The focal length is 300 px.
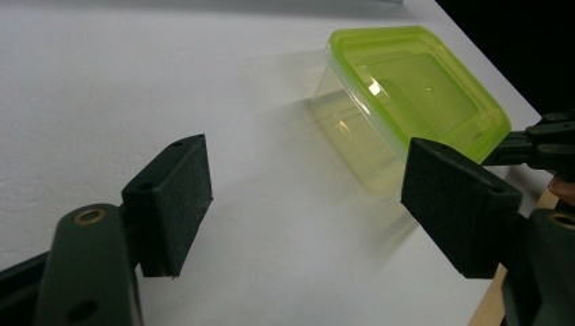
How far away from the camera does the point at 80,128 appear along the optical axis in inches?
5.03

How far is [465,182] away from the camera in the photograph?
0.079 m

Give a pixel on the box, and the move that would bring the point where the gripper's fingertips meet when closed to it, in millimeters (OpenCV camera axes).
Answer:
(407, 102), offset (70, -33, 76)

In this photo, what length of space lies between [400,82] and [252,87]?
0.098 m

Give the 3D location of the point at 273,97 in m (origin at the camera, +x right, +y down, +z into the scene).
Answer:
(-0.010, -0.044, 0.196)

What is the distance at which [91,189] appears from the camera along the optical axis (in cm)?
11.7

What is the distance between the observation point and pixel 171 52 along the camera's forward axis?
0.574 feet

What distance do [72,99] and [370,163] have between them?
0.565 feet

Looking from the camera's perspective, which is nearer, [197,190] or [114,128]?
[197,190]

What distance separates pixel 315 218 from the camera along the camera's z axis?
16.2cm

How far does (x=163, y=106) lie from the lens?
15.3 cm

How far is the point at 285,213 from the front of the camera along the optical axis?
15.4cm

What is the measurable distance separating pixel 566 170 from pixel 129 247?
0.302 meters

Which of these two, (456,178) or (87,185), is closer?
(456,178)

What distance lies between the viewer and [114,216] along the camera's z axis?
0.225 ft

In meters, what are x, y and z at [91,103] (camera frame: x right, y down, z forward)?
(-0.091, -0.028, 0.136)

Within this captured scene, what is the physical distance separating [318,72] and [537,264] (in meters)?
0.201

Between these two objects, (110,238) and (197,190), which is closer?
(110,238)
